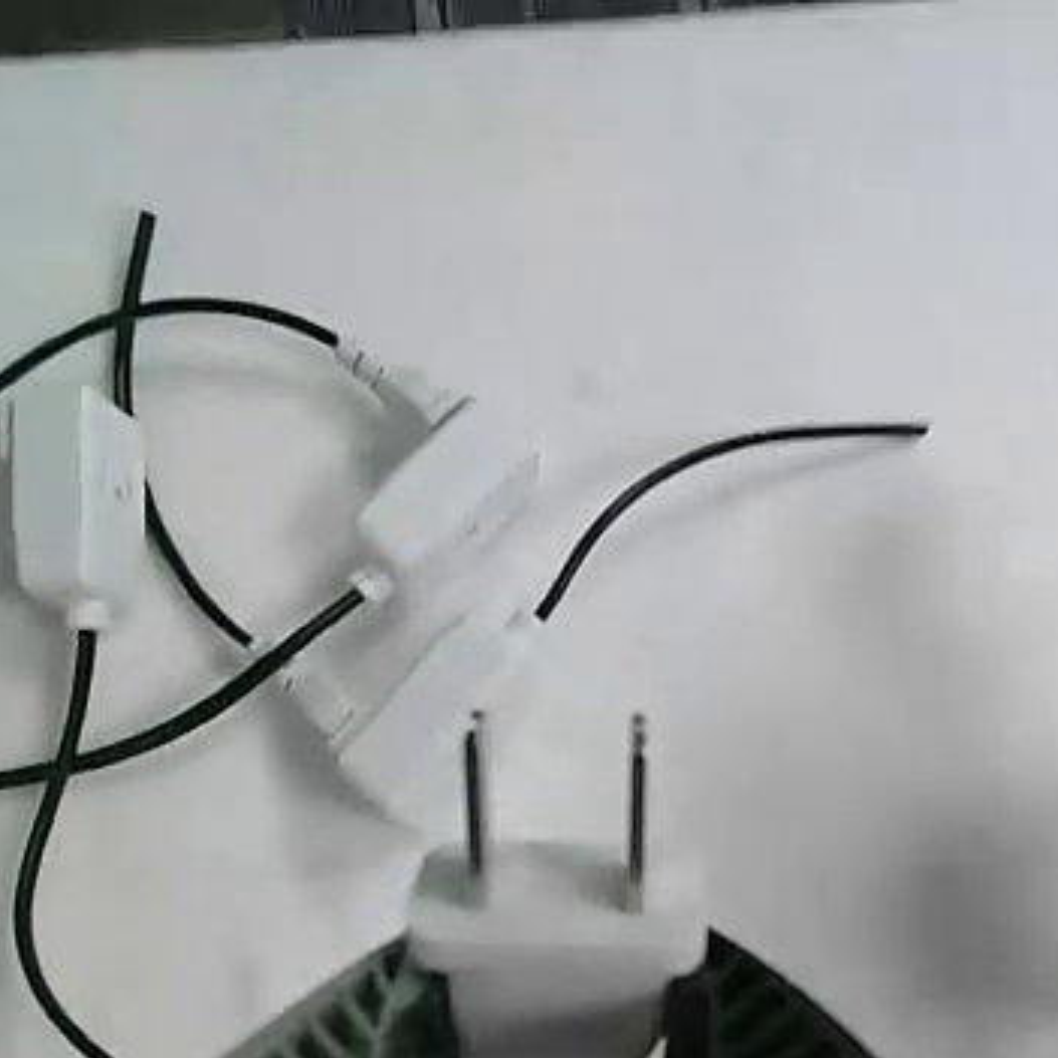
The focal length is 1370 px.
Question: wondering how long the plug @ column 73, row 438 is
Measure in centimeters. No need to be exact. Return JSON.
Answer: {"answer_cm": 6}

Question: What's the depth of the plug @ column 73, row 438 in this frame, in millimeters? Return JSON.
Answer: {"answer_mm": 320}

